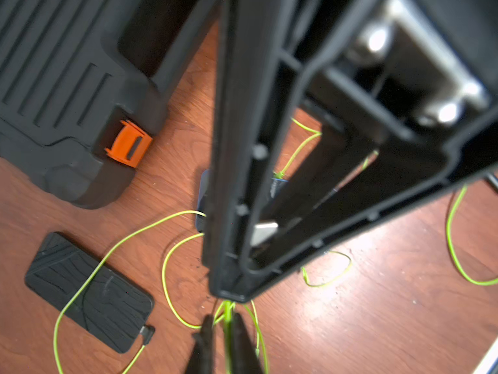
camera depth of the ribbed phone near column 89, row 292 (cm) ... 26
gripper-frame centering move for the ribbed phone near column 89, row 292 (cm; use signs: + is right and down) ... (-16, 12)
